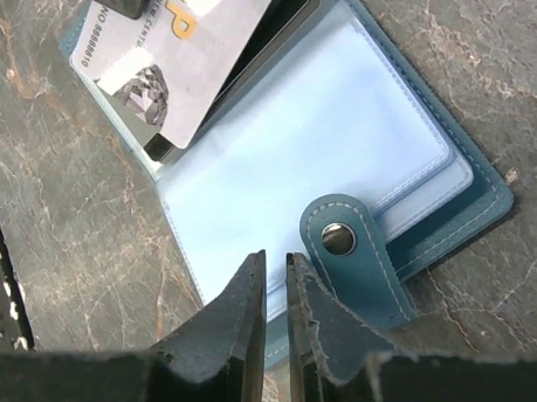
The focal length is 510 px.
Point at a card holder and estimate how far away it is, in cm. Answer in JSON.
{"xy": [332, 139], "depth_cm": 15.2}
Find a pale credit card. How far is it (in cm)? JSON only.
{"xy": [157, 59], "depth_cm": 17.2}
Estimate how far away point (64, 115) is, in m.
0.232
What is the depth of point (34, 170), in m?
0.244
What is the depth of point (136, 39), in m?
0.171
